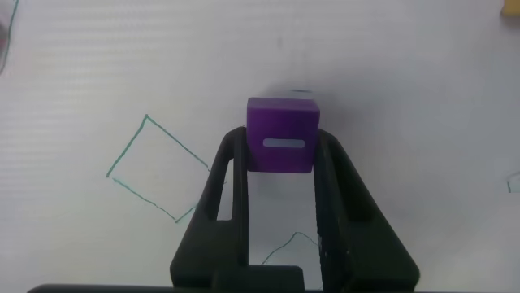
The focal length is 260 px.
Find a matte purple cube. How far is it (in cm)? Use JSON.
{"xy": [282, 118], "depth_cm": 10.8}
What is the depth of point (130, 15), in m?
0.110
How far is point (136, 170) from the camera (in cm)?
14.4
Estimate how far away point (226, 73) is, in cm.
12.1
